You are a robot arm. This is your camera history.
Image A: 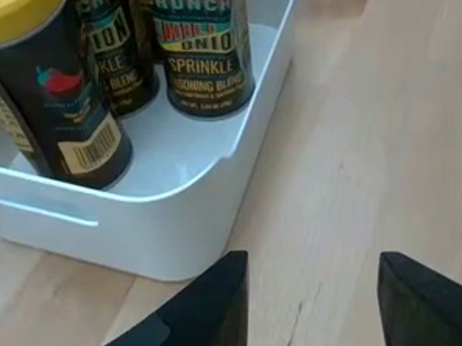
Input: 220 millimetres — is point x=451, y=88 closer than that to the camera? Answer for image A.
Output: no
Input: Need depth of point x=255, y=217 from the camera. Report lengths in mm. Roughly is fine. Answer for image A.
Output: 246 millimetres
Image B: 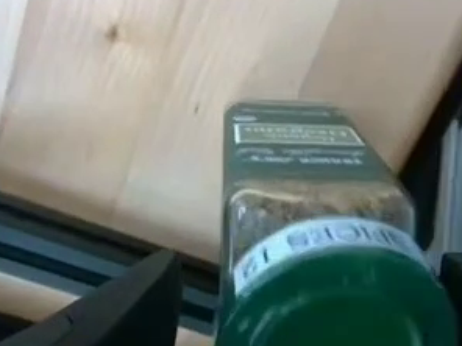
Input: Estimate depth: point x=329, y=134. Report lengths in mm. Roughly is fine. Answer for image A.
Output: 273 millimetres
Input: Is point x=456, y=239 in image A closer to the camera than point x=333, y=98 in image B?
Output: no
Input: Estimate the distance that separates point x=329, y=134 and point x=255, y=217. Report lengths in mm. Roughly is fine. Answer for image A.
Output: 65 millimetres
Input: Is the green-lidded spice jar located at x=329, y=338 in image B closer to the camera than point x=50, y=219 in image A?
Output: yes
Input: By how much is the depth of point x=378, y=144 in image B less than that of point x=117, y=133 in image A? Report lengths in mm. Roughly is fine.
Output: 58 millimetres
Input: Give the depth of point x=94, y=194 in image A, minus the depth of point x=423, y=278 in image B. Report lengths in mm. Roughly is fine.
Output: 79 millimetres
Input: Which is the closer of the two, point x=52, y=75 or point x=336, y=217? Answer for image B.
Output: point x=336, y=217
